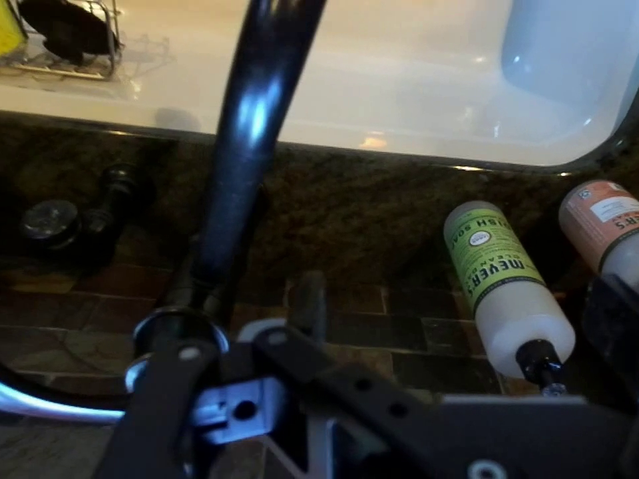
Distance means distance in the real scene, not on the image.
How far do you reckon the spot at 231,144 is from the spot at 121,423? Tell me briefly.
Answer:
11.1 centimeters
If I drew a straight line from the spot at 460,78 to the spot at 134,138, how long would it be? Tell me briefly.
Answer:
38.5 centimeters
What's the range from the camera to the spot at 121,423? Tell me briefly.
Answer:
Looks like 9.1 centimeters.
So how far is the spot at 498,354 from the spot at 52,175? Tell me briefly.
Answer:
Estimated: 41.7 centimeters.
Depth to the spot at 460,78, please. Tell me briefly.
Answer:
That's 59.5 centimeters.
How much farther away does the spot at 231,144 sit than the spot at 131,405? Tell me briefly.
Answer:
Just about 8.4 centimeters.
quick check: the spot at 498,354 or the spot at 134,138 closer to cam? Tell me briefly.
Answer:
The spot at 498,354 is closer to the camera.
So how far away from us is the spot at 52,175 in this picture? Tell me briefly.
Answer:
Close to 47.0 centimeters.
